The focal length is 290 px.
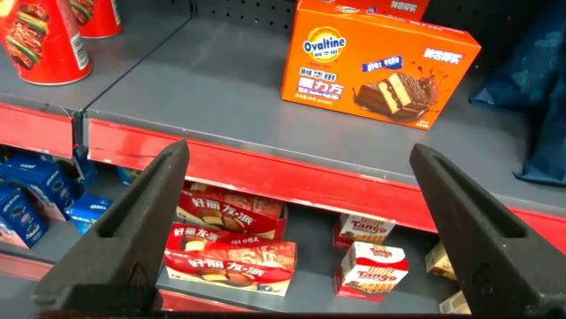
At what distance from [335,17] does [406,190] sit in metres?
0.181

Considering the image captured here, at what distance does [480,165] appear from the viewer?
0.304 metres

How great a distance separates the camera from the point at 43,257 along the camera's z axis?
0.566 m

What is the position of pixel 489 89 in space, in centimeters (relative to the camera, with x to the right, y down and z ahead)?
(28.4, -9.3, 39.5)

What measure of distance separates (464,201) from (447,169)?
0.018m

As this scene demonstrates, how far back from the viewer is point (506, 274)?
0.230ft

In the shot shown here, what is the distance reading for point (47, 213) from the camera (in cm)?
60.4

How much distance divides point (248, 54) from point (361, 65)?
183 millimetres

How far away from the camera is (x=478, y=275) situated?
0.266ft

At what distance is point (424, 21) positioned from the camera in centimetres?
45.9

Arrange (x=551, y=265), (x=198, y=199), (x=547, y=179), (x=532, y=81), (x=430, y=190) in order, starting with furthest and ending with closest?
(x=198, y=199), (x=532, y=81), (x=547, y=179), (x=430, y=190), (x=551, y=265)

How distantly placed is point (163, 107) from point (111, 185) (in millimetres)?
476

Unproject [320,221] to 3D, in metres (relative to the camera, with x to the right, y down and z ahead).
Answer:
(0.092, 0.154, 0.690)

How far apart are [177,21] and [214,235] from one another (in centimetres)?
37.0

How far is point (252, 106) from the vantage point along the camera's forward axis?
0.331m

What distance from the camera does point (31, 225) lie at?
561 millimetres

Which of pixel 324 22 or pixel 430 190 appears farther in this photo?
pixel 324 22

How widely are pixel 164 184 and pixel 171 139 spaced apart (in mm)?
199

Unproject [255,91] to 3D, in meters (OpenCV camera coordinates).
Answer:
(-0.033, -0.080, 0.353)

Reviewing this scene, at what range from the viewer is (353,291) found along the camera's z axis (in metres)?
0.570

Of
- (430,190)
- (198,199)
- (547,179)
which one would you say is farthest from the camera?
(198,199)

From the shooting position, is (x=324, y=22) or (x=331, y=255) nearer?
(x=324, y=22)

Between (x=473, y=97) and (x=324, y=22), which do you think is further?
(x=473, y=97)
